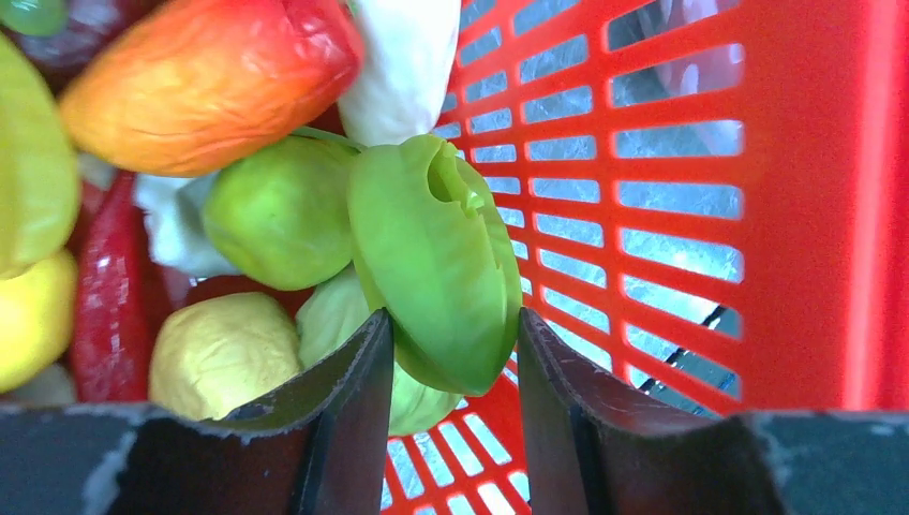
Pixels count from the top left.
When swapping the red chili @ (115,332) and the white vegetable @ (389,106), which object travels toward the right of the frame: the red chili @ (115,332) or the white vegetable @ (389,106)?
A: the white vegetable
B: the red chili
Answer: B
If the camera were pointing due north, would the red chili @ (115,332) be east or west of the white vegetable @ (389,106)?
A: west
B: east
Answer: A
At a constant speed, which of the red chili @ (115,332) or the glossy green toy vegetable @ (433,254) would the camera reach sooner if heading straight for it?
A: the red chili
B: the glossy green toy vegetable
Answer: B
